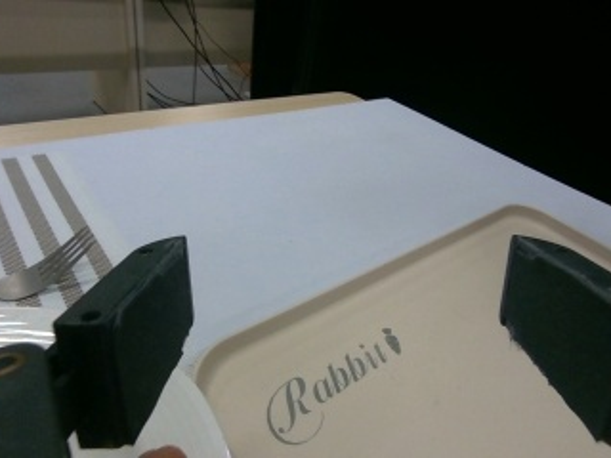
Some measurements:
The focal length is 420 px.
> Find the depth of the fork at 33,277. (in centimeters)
26.1 centimeters
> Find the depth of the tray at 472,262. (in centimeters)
34.2 centimeters
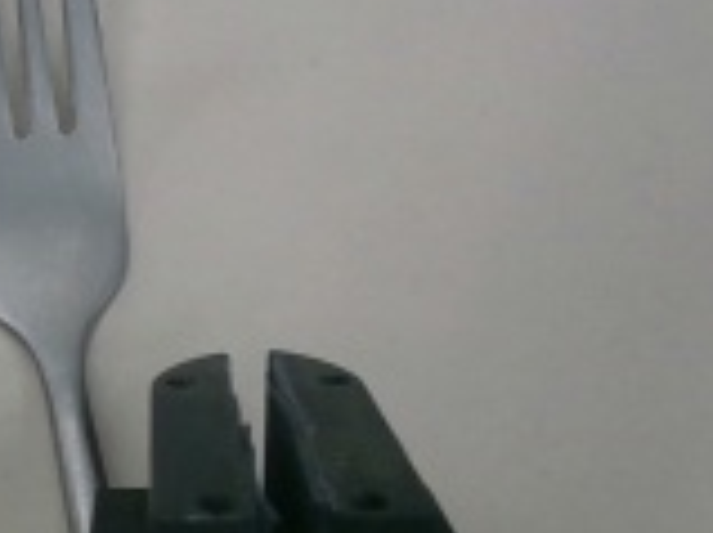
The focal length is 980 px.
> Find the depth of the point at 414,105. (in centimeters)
14.9 centimeters
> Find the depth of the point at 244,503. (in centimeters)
7.4 centimeters
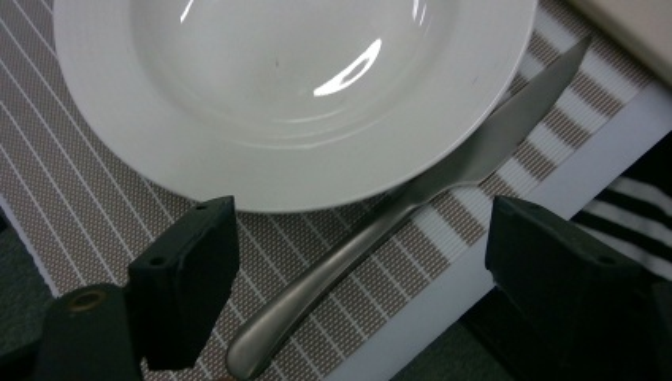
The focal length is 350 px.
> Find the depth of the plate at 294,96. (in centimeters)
17.8 centimeters
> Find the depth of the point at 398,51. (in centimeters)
17.4 centimeters
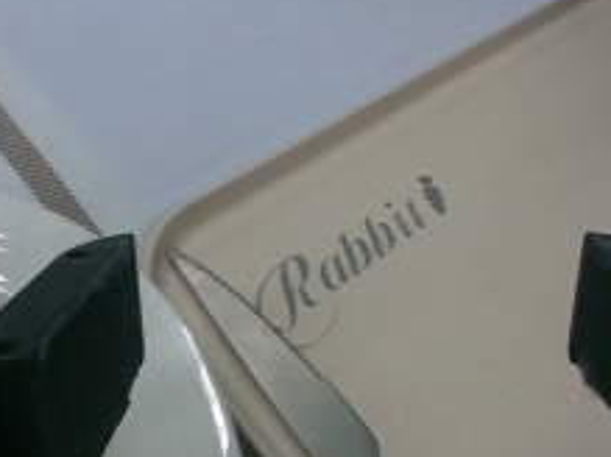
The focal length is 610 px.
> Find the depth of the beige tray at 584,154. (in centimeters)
28.6 centimeters
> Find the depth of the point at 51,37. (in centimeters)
27.4 centimeters
